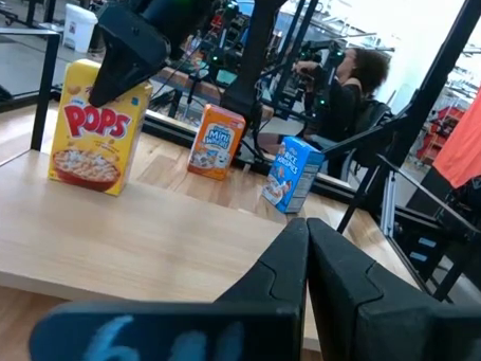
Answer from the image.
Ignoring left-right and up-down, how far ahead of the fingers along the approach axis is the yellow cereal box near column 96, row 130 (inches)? 9.6 inches in the pointing direction.
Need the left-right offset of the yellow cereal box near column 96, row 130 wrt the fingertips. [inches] Should be 7.7 inches left.
